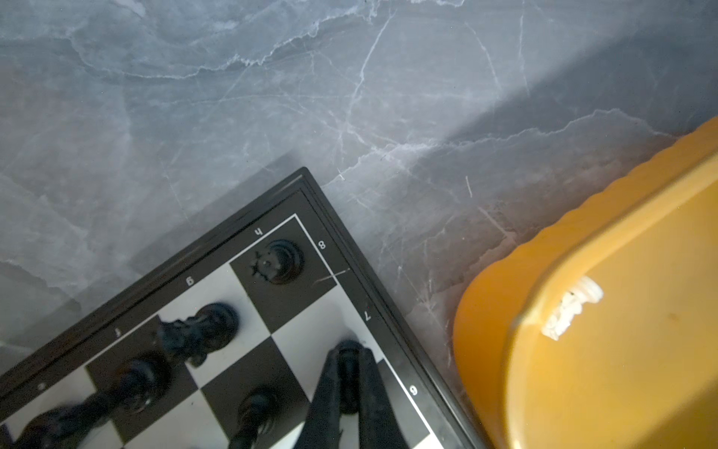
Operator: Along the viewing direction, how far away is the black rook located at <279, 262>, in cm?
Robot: Close to 9.2 centimeters.
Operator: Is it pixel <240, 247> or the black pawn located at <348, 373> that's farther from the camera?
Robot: Pixel <240, 247> is the farther one.
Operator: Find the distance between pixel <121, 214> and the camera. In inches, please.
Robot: 5.3 inches, roughly.
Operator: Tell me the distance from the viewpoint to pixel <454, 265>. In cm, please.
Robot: I'd say 13.4 centimeters.
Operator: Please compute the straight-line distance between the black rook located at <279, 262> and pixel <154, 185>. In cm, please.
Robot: My estimate is 9.7 centimeters.
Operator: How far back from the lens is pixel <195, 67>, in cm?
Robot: Around 14.4 centimeters.
